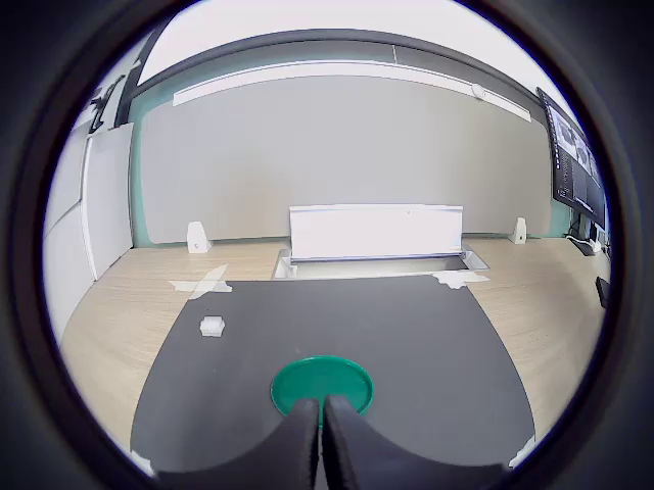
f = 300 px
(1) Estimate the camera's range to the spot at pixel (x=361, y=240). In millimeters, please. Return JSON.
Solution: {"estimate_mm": 500}
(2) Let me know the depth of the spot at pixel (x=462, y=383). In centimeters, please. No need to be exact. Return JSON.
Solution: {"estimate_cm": 21}
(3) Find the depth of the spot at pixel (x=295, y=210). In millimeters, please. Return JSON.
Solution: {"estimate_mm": 487}
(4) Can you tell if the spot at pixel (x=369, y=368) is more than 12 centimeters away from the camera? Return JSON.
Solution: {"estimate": true}
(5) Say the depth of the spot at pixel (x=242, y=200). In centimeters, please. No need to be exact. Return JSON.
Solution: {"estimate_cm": 49}
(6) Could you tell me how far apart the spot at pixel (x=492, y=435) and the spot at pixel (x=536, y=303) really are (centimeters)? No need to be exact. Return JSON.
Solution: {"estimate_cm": 26}
